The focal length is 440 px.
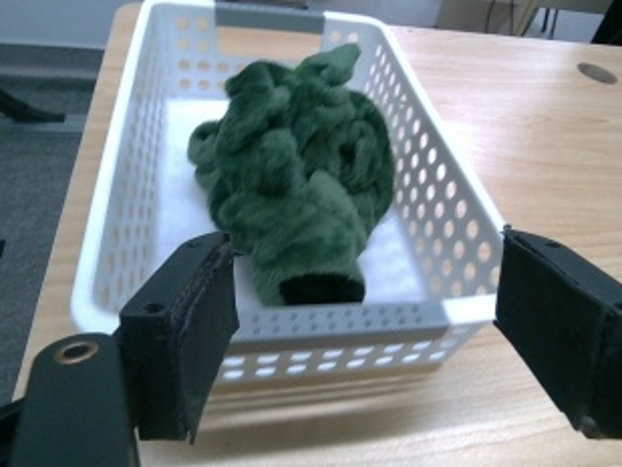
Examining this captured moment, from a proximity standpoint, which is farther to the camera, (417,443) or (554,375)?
(417,443)

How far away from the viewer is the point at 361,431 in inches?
7.91

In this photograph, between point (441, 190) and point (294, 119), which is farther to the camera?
point (441, 190)

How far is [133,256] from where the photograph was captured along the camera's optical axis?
0.205 m

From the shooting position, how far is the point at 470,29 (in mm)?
1784

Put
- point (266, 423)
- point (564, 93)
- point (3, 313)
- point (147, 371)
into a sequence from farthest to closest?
point (3, 313) → point (564, 93) → point (266, 423) → point (147, 371)

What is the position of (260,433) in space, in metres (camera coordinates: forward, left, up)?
(0.195, 0.022, -0.089)

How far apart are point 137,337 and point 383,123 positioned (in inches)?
9.12

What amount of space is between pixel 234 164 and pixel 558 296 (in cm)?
15.7

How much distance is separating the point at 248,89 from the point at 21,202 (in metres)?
1.041

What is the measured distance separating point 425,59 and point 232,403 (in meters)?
0.413

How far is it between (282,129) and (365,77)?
0.172 m

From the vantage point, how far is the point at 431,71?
1.491 ft

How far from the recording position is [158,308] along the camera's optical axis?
2.78 inches

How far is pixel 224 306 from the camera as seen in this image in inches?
3.66

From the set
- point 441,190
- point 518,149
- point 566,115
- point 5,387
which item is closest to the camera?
point 441,190

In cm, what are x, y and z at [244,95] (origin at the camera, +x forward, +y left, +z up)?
(20.8, 3.1, 6.5)

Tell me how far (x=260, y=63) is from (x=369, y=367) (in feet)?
0.555

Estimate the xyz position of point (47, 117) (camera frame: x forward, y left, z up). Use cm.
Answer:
(119.5, 71.3, 31.3)

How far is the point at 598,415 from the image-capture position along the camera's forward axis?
0.235ft

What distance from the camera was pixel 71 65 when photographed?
1.377m

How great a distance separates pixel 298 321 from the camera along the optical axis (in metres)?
0.147
